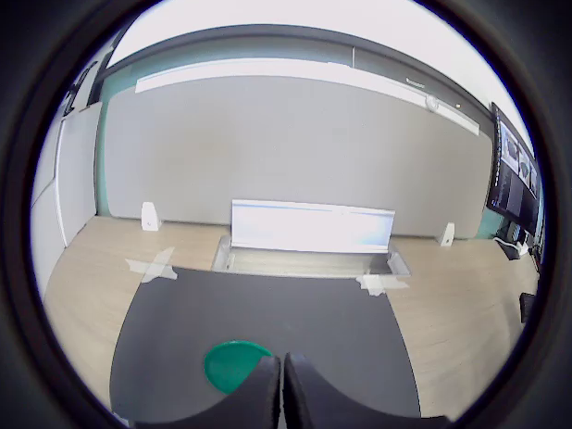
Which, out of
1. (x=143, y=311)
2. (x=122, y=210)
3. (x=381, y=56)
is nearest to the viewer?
(x=143, y=311)

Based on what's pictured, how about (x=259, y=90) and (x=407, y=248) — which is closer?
(x=259, y=90)

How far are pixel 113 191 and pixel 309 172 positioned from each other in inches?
17.42

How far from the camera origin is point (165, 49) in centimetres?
33.9

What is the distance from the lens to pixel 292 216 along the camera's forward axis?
47.6 cm

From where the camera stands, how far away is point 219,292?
35.4 cm

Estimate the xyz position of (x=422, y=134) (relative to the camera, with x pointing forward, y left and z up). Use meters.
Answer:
(0.411, -0.261, 0.158)

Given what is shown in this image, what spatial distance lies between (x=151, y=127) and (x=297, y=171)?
299 mm

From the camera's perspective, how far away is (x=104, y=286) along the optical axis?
305 mm

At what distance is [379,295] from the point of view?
368 millimetres

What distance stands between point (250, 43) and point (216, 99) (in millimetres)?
139

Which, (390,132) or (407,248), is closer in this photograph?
(390,132)

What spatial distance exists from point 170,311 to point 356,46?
20.36 inches

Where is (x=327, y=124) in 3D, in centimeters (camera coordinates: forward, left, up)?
(41.2, -6.8, 15.1)

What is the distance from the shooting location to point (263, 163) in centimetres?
44.4

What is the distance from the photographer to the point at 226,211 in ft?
1.60

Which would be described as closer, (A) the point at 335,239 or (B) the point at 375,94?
(B) the point at 375,94

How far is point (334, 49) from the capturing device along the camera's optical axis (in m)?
0.37

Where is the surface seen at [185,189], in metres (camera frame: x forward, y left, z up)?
(0.464, 0.190, 0.049)

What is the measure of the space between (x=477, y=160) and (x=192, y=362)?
2.219 feet

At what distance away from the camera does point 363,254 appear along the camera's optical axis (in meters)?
0.51

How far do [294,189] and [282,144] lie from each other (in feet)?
0.28

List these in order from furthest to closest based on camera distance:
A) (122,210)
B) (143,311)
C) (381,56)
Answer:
1. (122,210)
2. (381,56)
3. (143,311)
